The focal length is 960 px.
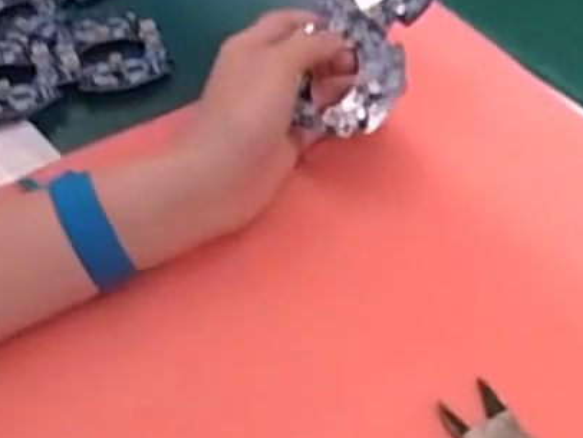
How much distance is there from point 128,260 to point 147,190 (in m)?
0.035

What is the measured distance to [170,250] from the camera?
445mm

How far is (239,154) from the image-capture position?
43.6 centimetres

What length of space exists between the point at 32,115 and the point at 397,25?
0.656 ft

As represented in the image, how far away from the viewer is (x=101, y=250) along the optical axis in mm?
442

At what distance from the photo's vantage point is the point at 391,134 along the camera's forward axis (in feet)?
1.680

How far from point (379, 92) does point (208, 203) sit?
0.343 ft

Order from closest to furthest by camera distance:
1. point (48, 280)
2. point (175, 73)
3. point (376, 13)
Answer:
point (48, 280) → point (376, 13) → point (175, 73)

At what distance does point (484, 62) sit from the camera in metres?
0.544

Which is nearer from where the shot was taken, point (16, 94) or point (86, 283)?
point (86, 283)

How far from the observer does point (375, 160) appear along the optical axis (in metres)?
0.512

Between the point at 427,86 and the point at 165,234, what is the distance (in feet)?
0.564

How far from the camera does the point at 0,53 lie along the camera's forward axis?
1.806ft

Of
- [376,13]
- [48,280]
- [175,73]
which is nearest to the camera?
[48,280]

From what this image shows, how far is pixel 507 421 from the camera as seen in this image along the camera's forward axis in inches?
15.53

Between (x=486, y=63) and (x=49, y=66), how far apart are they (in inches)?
9.67

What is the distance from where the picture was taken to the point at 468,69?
538 mm

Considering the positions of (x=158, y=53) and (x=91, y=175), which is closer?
(x=91, y=175)

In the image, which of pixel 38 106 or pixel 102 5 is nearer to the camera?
pixel 38 106

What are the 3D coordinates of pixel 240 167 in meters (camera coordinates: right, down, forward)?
(-0.023, -0.023, 0.437)

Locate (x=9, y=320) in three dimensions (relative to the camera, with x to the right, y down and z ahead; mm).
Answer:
(-122, 44, 419)

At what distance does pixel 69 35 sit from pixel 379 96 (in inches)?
8.13

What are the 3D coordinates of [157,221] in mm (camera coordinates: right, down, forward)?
(-61, 1, 437)
